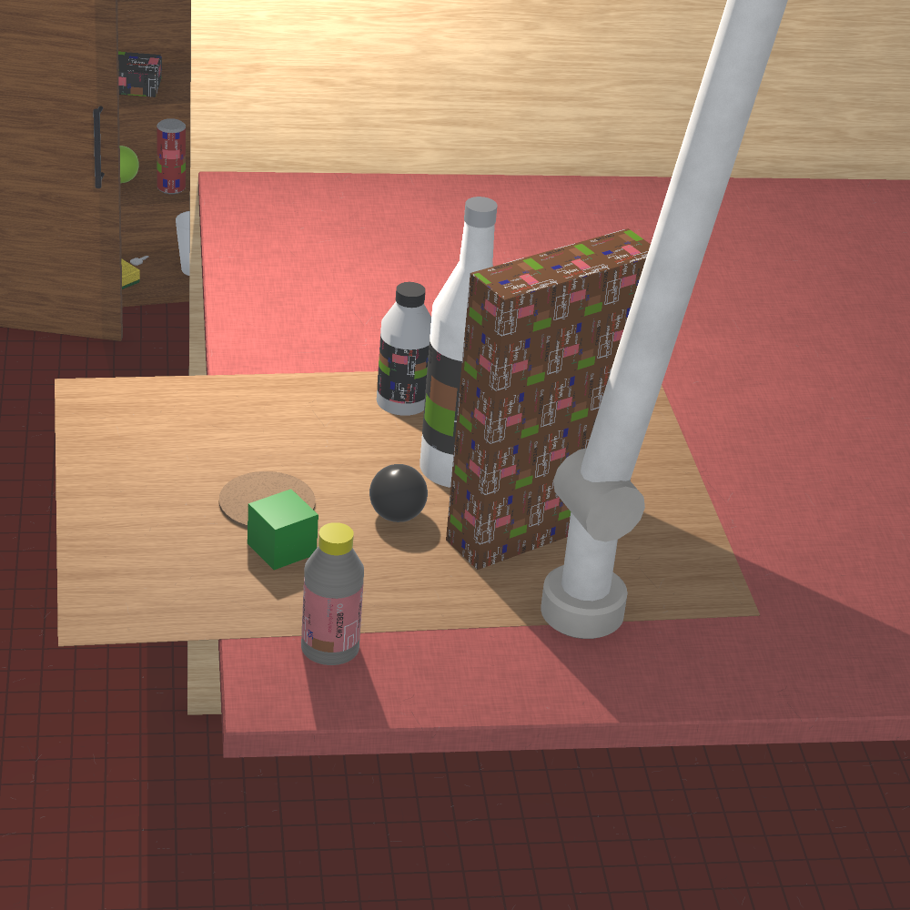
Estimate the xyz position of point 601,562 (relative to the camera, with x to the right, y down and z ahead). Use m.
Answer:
(0.132, 0.097, 1.940)

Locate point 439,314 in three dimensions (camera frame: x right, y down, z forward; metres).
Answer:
(-0.015, -0.135, 2.059)

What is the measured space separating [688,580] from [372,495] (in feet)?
1.030

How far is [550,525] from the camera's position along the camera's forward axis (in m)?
2.073

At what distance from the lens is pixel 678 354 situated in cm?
239.3

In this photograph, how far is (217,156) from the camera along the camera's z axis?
265.3cm

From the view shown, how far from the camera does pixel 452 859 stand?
2973 millimetres

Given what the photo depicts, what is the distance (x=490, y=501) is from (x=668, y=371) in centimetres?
43.4

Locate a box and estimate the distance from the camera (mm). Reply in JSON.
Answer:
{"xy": [533, 388], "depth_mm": 1955}

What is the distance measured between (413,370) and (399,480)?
0.194 m

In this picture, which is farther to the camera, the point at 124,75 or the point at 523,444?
the point at 124,75

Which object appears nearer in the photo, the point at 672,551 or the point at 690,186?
the point at 690,186

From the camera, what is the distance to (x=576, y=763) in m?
3.150

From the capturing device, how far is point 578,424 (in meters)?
2.018

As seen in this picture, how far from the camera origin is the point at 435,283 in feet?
8.140

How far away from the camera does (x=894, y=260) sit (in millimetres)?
2608

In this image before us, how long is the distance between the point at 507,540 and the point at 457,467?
0.089 m
